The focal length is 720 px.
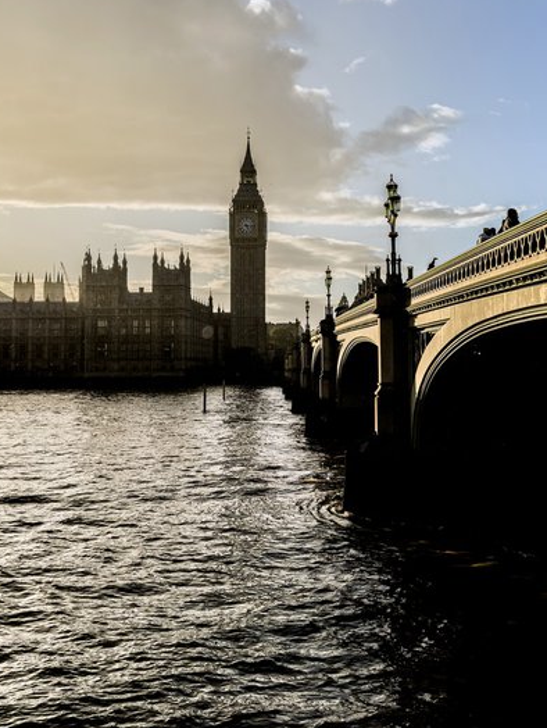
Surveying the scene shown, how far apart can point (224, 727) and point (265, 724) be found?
1.88 feet

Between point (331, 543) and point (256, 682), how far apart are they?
27.9 feet

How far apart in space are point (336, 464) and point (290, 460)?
2.64 m

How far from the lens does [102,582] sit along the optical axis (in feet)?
52.8

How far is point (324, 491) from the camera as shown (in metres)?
27.7

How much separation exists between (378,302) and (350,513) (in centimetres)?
740

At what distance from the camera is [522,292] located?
549 inches

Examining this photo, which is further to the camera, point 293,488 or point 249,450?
point 249,450

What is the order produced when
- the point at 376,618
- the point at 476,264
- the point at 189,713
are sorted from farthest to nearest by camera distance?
the point at 476,264
the point at 376,618
the point at 189,713

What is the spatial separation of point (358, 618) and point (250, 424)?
4420 centimetres

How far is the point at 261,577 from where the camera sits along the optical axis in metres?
16.6

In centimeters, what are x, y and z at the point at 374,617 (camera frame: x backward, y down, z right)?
(-1394, 491, 195)

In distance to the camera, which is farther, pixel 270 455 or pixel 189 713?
pixel 270 455

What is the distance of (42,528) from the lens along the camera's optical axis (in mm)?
21188

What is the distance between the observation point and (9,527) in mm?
21291

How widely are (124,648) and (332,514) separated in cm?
1146

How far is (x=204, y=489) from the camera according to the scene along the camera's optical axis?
28.4 metres

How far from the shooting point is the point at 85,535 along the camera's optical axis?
20.4m

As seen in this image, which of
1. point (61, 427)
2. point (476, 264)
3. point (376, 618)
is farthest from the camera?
point (61, 427)

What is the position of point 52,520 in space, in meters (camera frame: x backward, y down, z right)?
(-22.37, 4.90, -6.94)

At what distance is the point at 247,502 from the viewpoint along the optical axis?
25.8 metres

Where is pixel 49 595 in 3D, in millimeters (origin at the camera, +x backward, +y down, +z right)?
(-15246, 4946, -4794)

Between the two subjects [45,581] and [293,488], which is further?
[293,488]
